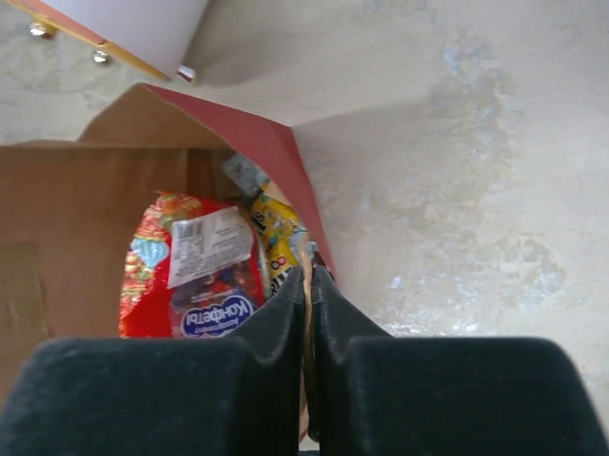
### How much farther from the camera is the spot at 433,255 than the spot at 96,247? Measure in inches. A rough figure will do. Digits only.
3

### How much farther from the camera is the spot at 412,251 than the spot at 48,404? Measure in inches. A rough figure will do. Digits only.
16

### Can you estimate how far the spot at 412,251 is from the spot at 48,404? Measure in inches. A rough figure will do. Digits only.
17

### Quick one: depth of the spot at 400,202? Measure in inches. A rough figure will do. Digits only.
17

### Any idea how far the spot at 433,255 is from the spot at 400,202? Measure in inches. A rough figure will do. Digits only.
3

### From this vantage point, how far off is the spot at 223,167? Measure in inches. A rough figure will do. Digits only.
17

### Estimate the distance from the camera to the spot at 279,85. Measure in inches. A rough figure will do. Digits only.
18

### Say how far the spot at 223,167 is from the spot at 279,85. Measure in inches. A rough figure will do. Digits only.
5

